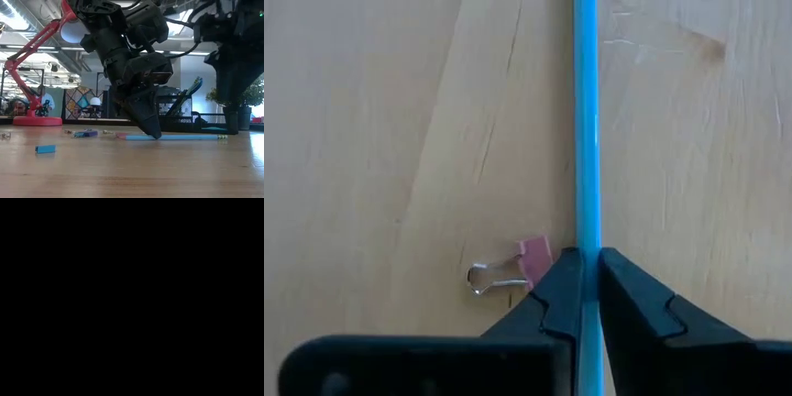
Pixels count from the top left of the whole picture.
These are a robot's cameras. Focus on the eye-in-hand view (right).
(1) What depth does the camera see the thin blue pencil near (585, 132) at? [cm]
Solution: About 10.6 cm from the camera.
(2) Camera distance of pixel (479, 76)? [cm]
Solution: It's about 10.3 cm away.
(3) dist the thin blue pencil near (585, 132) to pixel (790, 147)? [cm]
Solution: It comes to 8.2 cm.
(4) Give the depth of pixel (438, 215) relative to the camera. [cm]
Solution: Looks like 9.7 cm.
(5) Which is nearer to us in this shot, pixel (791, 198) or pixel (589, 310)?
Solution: Pixel (589, 310) is nearer.
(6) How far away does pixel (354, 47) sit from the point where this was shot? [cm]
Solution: 9.8 cm.
